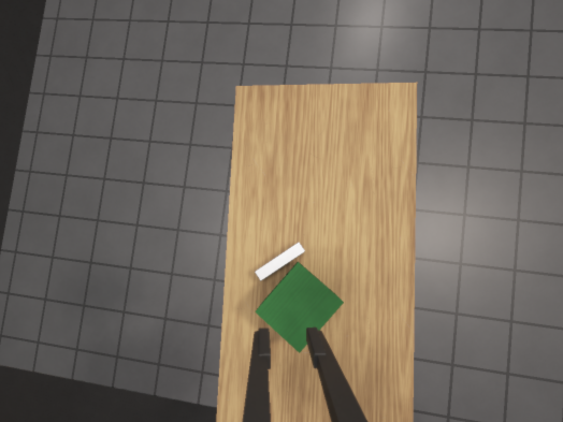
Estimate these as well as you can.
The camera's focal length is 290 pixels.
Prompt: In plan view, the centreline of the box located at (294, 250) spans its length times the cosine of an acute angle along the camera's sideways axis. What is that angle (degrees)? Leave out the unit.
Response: 34

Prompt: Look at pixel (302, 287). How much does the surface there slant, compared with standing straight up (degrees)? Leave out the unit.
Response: 90

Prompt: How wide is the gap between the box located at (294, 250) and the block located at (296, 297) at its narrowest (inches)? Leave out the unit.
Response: 0.2

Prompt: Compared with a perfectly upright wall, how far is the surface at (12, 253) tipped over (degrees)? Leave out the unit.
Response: 90

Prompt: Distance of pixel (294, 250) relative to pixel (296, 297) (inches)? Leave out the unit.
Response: 2.4

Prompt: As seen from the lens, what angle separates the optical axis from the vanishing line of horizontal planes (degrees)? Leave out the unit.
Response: 81

